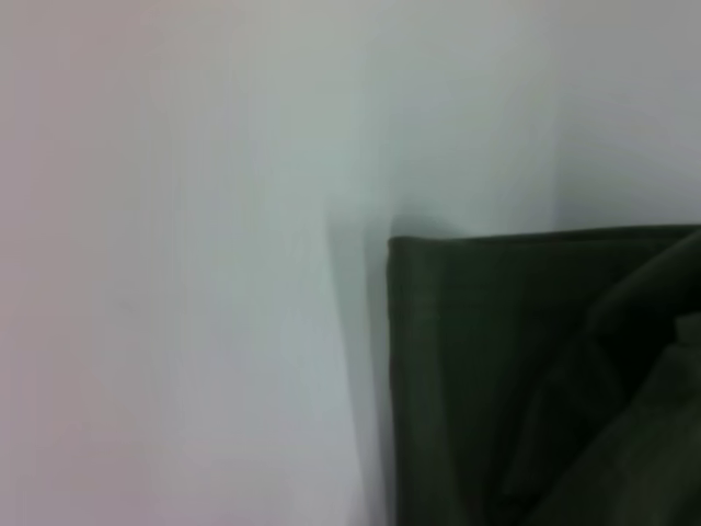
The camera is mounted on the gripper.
> How far back from the lens is the shirt at (526, 384)?
(A) 20 cm (B) 2 cm (C) 5 cm (D) 10 cm
A
> How far back from the lens is pixel (48, 501)?
(A) 31 cm (B) 16 cm
B
> How far back from the lens is pixel (325, 468)?
(A) 40 cm (B) 18 cm
B
> How far back from the lens is pixel (478, 160)?
(A) 21 cm (B) 34 cm (C) 54 cm (D) 13 cm
A
> How far back from the lens is pixel (276, 472)?
(A) 9 cm (B) 13 cm (C) 18 cm
C
